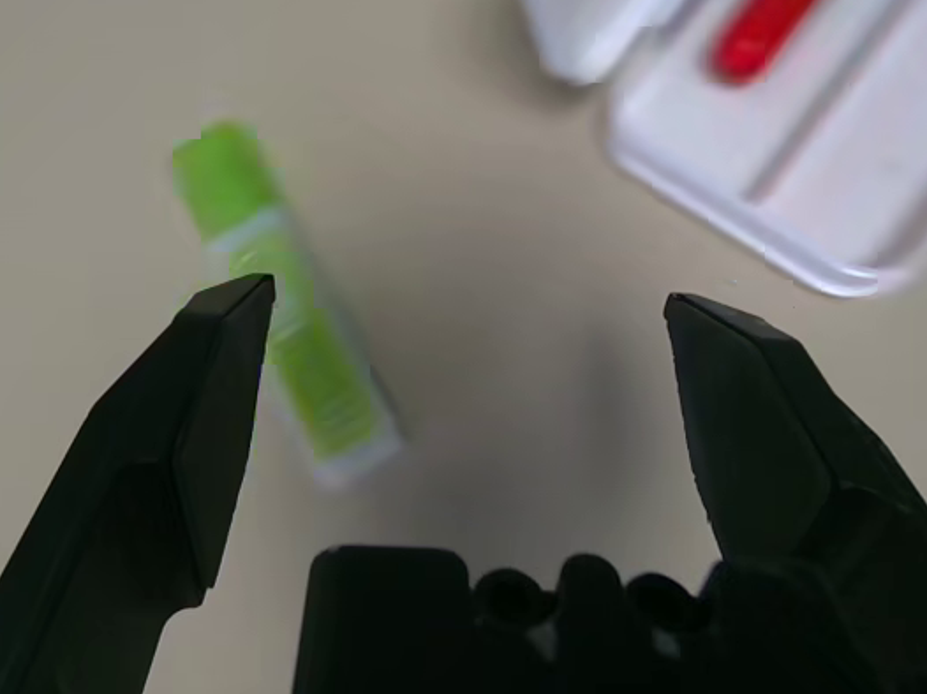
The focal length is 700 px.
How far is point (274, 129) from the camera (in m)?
0.211
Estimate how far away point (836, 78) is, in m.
0.180
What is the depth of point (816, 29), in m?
0.182
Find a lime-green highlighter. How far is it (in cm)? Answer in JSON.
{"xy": [333, 407], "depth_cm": 17.7}
